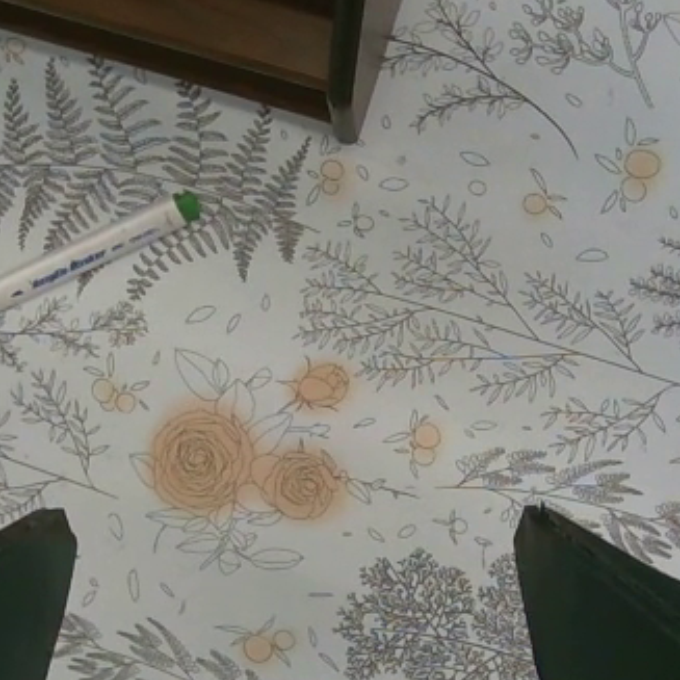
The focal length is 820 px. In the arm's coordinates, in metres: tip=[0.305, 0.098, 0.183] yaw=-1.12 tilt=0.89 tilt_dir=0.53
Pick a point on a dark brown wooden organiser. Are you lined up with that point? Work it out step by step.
Dark brown wooden organiser: at (269, 7)
Spot straight below the gripper: (341, 478)
Error right in the picture ≈ -0.021 m
Error up in the picture ≈ 0.160 m
Picture right, in the arm's axes = (cos(yaw), sin(yaw)) = (cos(-1.12), sin(-1.12)) = (0.436, -0.900)
Picture up, in the arm's axes = (-sin(yaw), cos(yaw)) = (0.900, 0.436)
Move = error right × picture right + error up × picture up = -0.021 × (0.436, -0.900) + 0.160 × (0.900, 0.436) = (0.135, 0.089) m
Goal = tip + move = (0.305, 0.098) + (0.135, 0.089) = (0.440, 0.187) m
Distance to move = √(0.135² + 0.089²) = 0.162 m
Lined up (within 0.02 m)? 0.162 ≥ 0.02, so no
